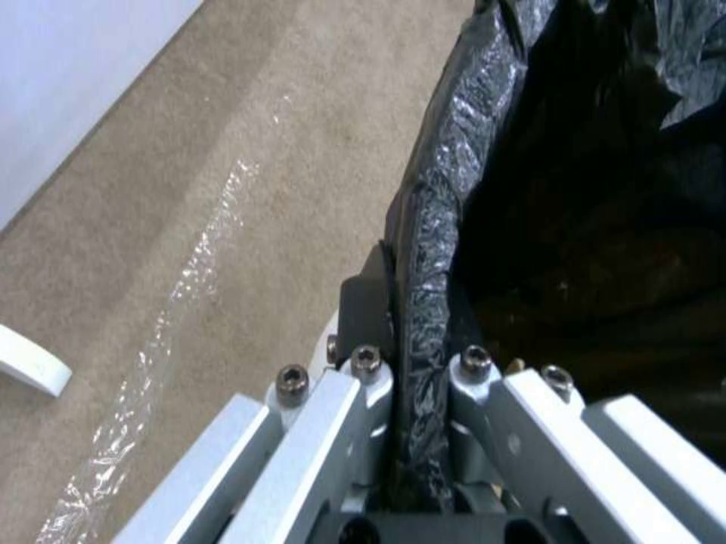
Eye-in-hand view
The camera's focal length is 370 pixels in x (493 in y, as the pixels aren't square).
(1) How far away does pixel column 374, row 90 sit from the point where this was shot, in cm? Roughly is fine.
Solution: Approximately 83 cm.
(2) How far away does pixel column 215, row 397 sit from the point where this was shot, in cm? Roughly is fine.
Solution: Approximately 48 cm.
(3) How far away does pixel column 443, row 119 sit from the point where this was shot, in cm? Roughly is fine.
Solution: Approximately 12 cm.
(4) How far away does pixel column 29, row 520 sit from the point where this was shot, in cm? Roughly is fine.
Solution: Approximately 37 cm.
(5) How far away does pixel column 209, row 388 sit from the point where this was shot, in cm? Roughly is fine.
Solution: Approximately 48 cm.
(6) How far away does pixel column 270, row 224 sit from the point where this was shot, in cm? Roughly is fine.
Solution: Approximately 60 cm.
